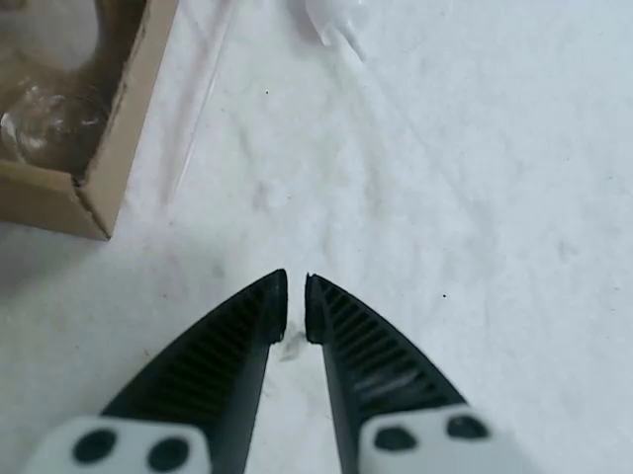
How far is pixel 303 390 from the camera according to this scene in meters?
0.19

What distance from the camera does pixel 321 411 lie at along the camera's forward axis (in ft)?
0.61

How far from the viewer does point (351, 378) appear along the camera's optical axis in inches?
3.78

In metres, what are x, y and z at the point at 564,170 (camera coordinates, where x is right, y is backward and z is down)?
(0.139, -0.261, -0.039)

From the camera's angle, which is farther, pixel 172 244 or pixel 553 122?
pixel 553 122

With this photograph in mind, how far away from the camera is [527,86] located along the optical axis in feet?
0.89

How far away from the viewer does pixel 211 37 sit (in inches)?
8.53

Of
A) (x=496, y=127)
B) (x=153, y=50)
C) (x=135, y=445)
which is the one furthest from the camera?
(x=496, y=127)

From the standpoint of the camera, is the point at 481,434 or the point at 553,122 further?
the point at 553,122

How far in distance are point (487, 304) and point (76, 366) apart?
0.597ft

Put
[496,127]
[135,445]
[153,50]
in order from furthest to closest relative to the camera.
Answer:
1. [496,127]
2. [153,50]
3. [135,445]

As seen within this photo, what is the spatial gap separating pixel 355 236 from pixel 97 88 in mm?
128

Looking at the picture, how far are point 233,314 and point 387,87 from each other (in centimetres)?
16.7

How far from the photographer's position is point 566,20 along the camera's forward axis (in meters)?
0.30

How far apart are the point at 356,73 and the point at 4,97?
0.16 m

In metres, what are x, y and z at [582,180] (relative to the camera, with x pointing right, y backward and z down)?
(0.151, -0.263, -0.034)

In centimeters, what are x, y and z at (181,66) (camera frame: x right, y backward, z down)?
(-6.7, -20.8, -7.9)

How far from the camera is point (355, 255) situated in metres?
0.21

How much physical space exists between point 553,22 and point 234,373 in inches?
12.23

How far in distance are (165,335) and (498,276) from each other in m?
0.16

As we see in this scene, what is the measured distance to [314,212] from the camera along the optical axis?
0.21 metres

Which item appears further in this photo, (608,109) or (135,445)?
(608,109)

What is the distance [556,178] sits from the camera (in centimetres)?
25.8
